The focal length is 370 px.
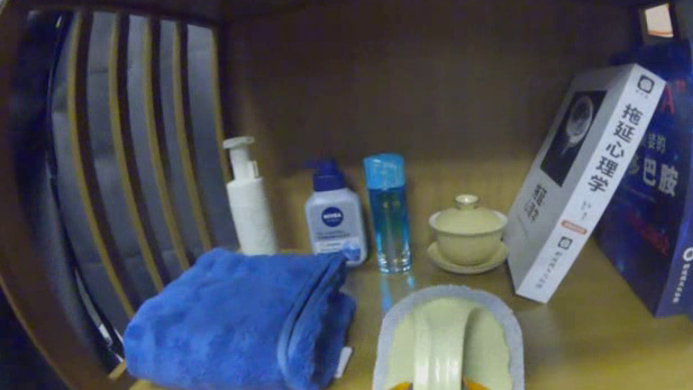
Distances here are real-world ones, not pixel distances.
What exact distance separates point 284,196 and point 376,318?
0.240 m

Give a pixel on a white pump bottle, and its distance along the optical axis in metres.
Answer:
(251, 199), 0.397 metres

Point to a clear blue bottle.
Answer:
[388,214]

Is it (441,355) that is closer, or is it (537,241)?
(441,355)

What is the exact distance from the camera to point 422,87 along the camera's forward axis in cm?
41.0

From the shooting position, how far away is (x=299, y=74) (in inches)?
17.03

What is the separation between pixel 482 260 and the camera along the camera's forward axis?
1.122ft

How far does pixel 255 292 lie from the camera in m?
0.265

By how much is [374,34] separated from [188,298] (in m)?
0.368

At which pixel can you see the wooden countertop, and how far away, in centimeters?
[634, 377], 16.2 centimeters

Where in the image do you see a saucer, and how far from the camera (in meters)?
(457, 269), 0.348 meters

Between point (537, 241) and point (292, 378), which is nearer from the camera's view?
point (292, 378)

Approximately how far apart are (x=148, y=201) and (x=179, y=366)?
0.169 meters

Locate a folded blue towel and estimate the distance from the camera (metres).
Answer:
(237,326), 0.225 metres

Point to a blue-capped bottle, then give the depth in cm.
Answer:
(335, 214), 39.6 cm

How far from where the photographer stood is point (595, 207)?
24.3cm

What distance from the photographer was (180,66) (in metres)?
0.351

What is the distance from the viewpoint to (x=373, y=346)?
0.871ft

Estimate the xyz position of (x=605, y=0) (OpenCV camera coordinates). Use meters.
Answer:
(0.291, -0.303, 0.314)

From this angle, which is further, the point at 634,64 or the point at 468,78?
the point at 468,78

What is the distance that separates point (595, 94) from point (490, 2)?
192 millimetres

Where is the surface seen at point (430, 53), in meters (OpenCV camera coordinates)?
(0.087, -0.193, 0.396)

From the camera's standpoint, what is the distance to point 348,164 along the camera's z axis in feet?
1.489
